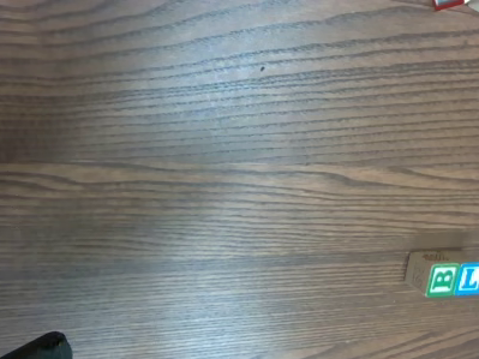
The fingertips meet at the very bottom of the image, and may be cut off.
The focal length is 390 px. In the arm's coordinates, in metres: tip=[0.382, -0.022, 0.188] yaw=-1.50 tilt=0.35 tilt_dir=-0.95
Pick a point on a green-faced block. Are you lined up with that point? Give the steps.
Green-faced block: at (444, 270)
Going straight down, the gripper lands at: (185, 191)
Error right in the image ≈ 0.206 m
Error up in the image ≈ -0.072 m
Image right, in the arm's axes = (cos(yaw), sin(yaw)) = (cos(-1.50), sin(-1.50)) = (0.071, -0.997)
Image up, in the arm's axes = (-sin(yaw), cos(yaw)) = (0.997, 0.071)
Move = error right × image right + error up × image up = 0.206 × (0.071, -0.997) + (-0.072) × (0.997, 0.071) = (-0.057, -0.210) m
Target = tip + move = (0.382, -0.022) + (-0.057, -0.210) = (0.325, -0.232) m
Distance to move = √((-0.057)² + (-0.210)²) = 0.218 m
Lined up (within 0.02 m)? 0.218 ≥ 0.02, so no
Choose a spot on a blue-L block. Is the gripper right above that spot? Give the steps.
Blue-L block: at (472, 280)
Going straight down, the gripper lands at: (185, 191)
Error right in the image ≈ 0.237 m
Error up in the image ≈ -0.084 m
Image right, in the arm's axes = (cos(yaw), sin(yaw)) = (cos(-1.50), sin(-1.50)) = (0.071, -0.997)
Image up, in the arm's axes = (-sin(yaw), cos(yaw)) = (0.997, 0.071)
Move = error right × image right + error up × image up = 0.237 × (0.071, -0.997) + (-0.084) × (0.997, 0.071) = (-0.067, -0.242) m
Target = tip + move = (0.382, -0.022) + (-0.067, -0.242) = (0.315, -0.264) m
Distance to move = √((-0.067)² + (-0.242)²) = 0.251 m
Lined up (within 0.02 m)? 0.251 ≥ 0.02, so no
